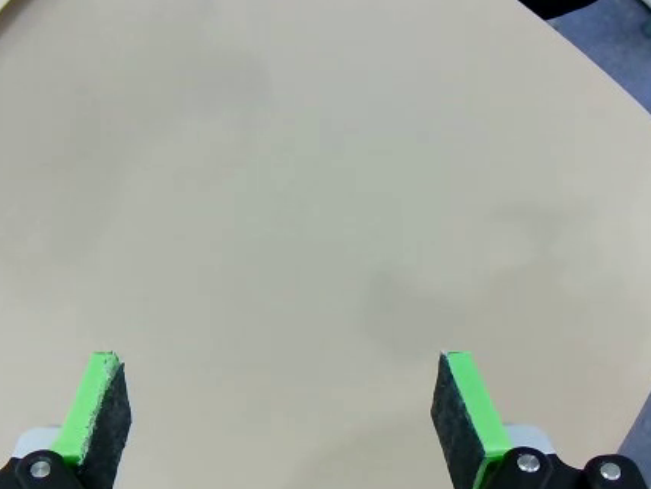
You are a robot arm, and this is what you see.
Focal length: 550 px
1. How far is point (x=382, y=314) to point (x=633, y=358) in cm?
about 23.7 cm
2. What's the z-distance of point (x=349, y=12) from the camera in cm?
about 43.6 cm
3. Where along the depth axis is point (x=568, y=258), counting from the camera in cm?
about 43.3 cm
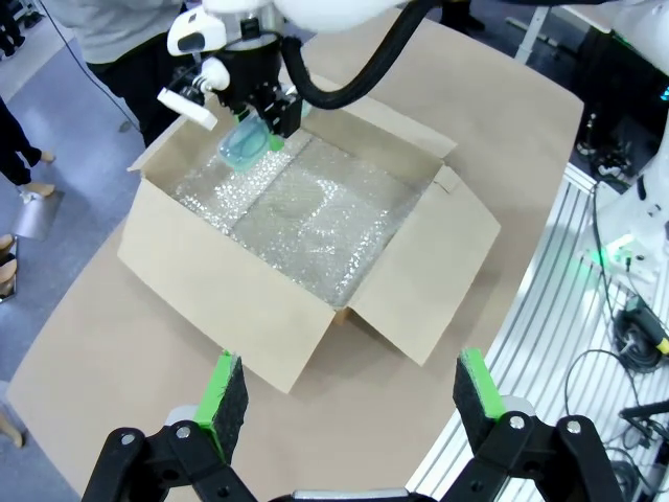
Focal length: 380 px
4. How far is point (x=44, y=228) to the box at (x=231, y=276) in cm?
about 184.4 cm
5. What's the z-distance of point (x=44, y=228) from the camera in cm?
about 160.9 cm
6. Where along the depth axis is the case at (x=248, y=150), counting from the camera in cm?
about 50.1 cm
